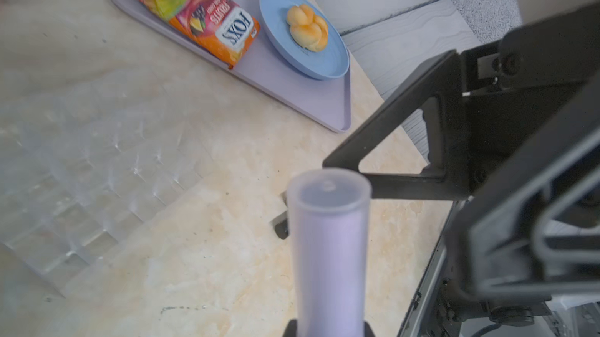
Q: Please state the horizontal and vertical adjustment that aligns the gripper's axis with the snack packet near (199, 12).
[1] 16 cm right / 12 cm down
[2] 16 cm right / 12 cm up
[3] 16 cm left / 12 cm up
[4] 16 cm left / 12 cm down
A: [3]
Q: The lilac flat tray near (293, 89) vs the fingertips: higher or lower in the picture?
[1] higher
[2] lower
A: [1]
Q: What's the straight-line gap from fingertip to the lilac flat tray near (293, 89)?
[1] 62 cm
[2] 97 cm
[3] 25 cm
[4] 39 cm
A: [4]
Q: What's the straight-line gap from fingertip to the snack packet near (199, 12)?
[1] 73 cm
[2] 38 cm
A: [2]
